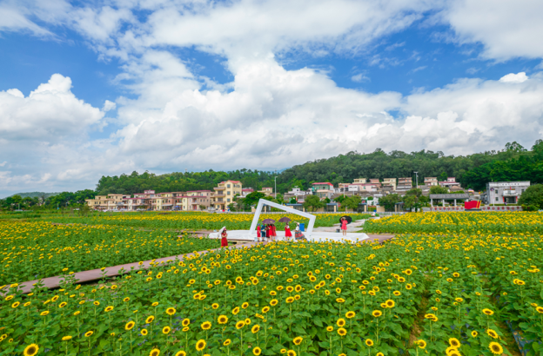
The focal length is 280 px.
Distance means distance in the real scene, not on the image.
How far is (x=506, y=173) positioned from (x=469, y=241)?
75.0 meters

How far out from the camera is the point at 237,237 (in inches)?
678

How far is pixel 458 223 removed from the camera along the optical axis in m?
19.5

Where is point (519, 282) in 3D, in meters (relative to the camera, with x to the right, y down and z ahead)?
(3.89, 1.65, 4.37)

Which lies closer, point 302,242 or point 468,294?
point 468,294

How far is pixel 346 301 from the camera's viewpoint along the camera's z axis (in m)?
4.21

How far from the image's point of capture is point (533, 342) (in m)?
3.45

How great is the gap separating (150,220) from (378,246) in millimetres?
23780

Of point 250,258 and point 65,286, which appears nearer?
point 65,286

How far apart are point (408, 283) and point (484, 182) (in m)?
92.2

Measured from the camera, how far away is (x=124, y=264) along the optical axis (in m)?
10.0

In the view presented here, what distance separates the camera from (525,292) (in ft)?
14.9

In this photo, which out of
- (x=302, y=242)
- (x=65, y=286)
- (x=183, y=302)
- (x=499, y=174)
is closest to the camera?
(x=183, y=302)

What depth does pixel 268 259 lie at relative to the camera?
7154 mm

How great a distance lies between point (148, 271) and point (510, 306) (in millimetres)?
6977

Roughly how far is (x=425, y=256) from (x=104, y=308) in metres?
7.26

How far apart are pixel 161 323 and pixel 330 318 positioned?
2379mm

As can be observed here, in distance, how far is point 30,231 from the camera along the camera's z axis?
1567cm

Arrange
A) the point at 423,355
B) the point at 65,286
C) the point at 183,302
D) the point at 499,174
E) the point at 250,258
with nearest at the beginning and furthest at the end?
1. the point at 423,355
2. the point at 183,302
3. the point at 65,286
4. the point at 250,258
5. the point at 499,174

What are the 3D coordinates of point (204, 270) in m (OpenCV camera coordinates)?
(-1.41, 1.94, 5.91)

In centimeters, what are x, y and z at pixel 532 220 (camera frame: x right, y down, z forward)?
(1574, 261, 1682)

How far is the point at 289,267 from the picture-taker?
19.9 feet
